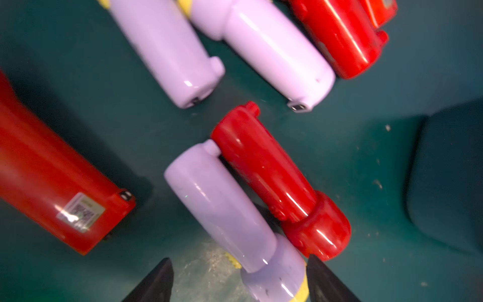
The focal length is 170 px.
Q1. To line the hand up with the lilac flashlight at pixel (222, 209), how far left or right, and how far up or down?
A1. Left: 0.010 m, up: 0.015 m.

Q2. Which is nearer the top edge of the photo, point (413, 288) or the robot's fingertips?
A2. The robot's fingertips.

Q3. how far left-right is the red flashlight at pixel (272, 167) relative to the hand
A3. Right: 0.022 m.

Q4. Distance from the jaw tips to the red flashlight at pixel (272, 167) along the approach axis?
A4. 0.036 m.

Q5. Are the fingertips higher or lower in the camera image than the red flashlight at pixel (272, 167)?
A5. Lower.

